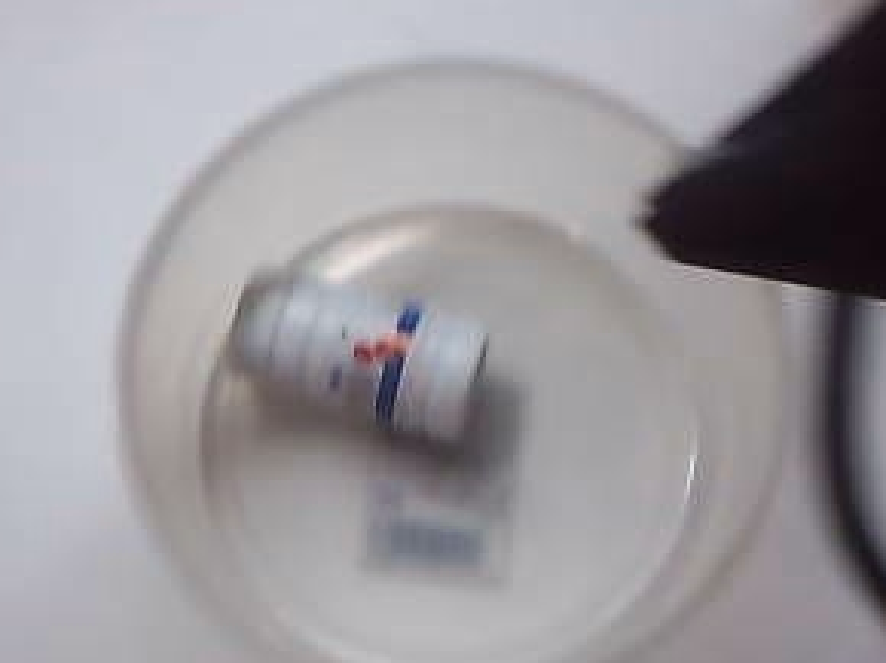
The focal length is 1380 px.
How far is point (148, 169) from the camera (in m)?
0.397
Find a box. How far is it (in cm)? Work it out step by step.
Pixel: (450, 374)
Edges: (230, 322), (480, 394)
Span in pixels = sqrt((480 - 230)**2 + (394 - 322)**2) = 260 px
True span ~ 6.7 cm
Depth = focal length * true span / span in pixels = 1380 * 6.7 / 260 = 35.6 cm
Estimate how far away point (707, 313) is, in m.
0.384
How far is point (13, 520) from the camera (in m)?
0.385
